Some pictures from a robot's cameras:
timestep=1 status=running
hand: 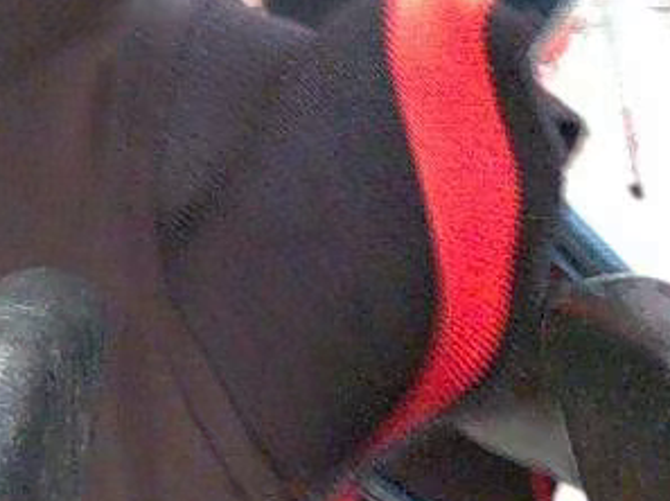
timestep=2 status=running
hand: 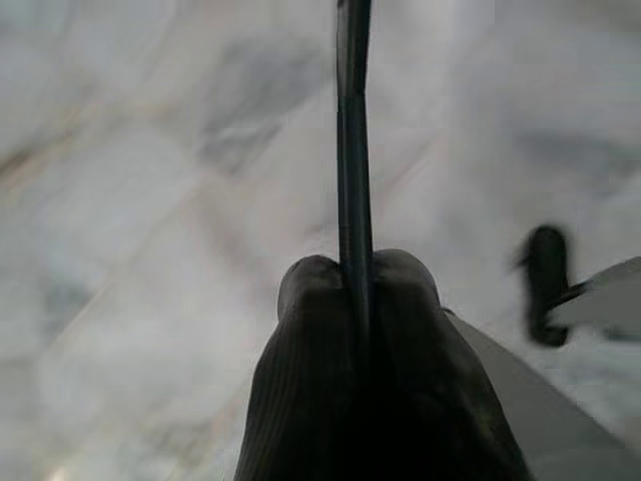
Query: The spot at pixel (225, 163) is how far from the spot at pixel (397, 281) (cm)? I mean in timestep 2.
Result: 60.0 cm.
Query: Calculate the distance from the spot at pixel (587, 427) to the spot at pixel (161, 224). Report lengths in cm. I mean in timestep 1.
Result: 5.5 cm.
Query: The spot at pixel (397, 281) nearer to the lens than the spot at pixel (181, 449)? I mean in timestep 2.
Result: Yes.
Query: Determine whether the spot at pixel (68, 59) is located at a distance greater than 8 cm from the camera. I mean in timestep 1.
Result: Yes.
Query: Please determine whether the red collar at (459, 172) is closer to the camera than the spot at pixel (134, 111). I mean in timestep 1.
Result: Yes.
